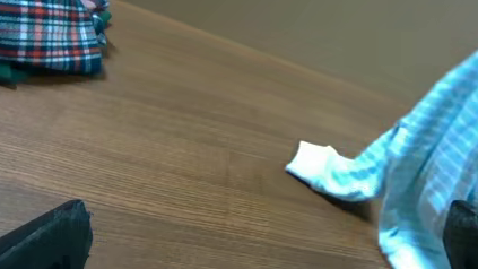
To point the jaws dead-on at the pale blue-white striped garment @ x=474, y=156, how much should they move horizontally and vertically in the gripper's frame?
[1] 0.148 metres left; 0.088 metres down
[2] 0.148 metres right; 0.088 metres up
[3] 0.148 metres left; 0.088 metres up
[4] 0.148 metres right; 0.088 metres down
[4]
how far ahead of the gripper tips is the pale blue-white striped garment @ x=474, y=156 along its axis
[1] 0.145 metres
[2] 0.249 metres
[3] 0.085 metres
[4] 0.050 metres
[1]
